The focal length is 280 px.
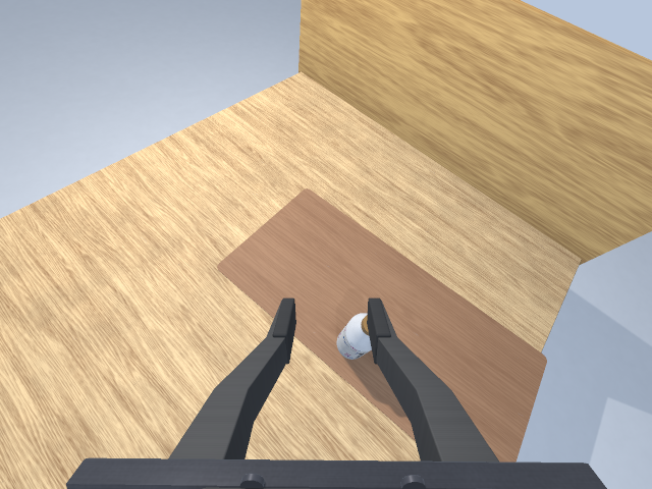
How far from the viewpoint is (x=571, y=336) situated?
142.8cm

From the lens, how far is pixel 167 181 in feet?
2.17

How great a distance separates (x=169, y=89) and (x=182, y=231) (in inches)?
74.18

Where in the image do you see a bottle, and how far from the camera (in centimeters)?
(355,337), 42.3 centimeters

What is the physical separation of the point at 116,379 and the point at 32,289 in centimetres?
24.0

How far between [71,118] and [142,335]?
1963 millimetres

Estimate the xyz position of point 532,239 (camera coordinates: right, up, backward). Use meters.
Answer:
(0.519, 0.012, -0.712)

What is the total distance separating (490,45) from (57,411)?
992mm

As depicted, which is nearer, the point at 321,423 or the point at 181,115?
the point at 321,423

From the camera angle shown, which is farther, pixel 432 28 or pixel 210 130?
pixel 210 130

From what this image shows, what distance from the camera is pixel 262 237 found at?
2.029 ft

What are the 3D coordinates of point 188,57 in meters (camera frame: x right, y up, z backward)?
(-1.048, 1.429, -2.164)

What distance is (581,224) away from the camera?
654mm

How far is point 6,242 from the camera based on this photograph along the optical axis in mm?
546

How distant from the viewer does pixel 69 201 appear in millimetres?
606

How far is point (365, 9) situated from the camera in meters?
0.68

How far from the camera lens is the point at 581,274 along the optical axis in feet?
5.33
